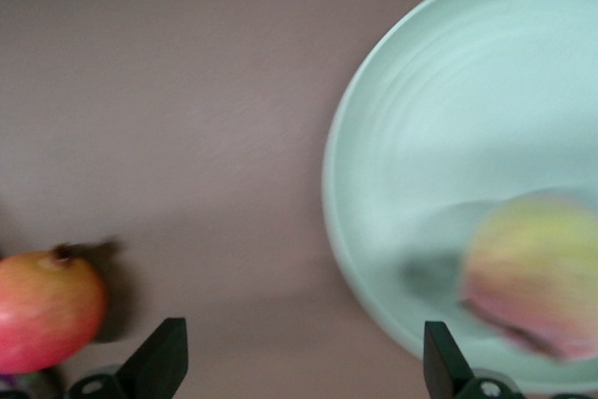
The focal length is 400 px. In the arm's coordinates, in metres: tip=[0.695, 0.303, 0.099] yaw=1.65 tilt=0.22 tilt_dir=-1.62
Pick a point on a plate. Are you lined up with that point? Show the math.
Plate: at (500, 88)
Going straight down, the gripper lands at: (345, 270)
Offset right in the picture ≈ 0.089 m
Offset up in the picture ≈ 0.106 m
Picture right, in the arm's axes = (cos(yaw), sin(yaw)) = (cos(1.65), sin(1.65)) = (-0.079, 0.997)
Picture up, in the arm's axes = (-sin(yaw), cos(yaw)) = (-0.997, -0.079)
Move = offset right × picture right + offset up × picture up = 0.089 × (-0.079, 0.997) + 0.106 × (-0.997, -0.079) = (-0.113, 0.080) m
Target = tip + move = (0.695, 0.303) + (-0.113, 0.080) = (0.582, 0.383) m
Length of the move = √((-0.113)² + 0.080²) = 0.138 m
Lined up (within 0.02 m)? 0.138 ≥ 0.02, so no
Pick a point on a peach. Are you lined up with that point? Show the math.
Peach: at (551, 277)
Going straight down, the gripper lands at: (345, 270)
Offset right in the picture ≈ 0.103 m
Offset up in the picture ≈ 0.013 m
Picture right, in the arm's axes = (cos(yaw), sin(yaw)) = (cos(1.65), sin(1.65)) = (-0.079, 0.997)
Picture up, in the arm's axes = (-sin(yaw), cos(yaw)) = (-0.997, -0.079)
Move = offset right × picture right + offset up × picture up = 0.103 × (-0.079, 0.997) + 0.013 × (-0.997, -0.079) = (-0.021, 0.102) m
Target = tip + move = (0.695, 0.303) + (-0.021, 0.102) = (0.674, 0.405) m
Length of the move = √((-0.021)² + 0.102²) = 0.104 m
Lined up (within 0.02 m)? 0.104 ≥ 0.02, so no
